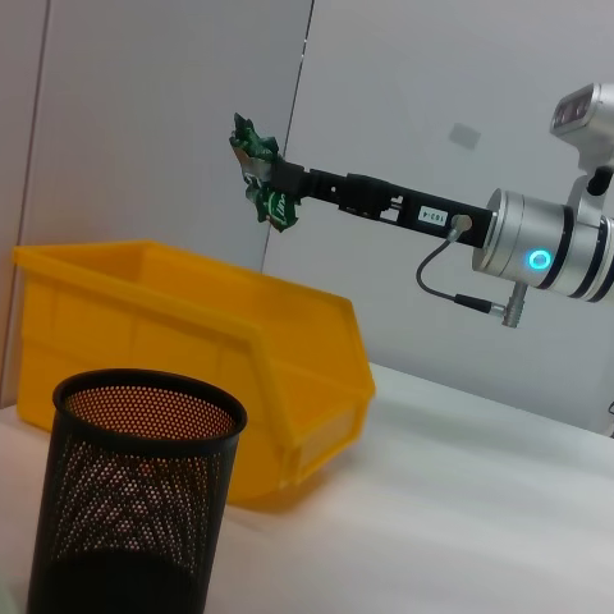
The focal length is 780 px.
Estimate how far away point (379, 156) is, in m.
0.867
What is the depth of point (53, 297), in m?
0.508
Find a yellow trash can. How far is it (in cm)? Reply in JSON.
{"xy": [198, 340], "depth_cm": 46.7}
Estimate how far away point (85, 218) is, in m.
0.596
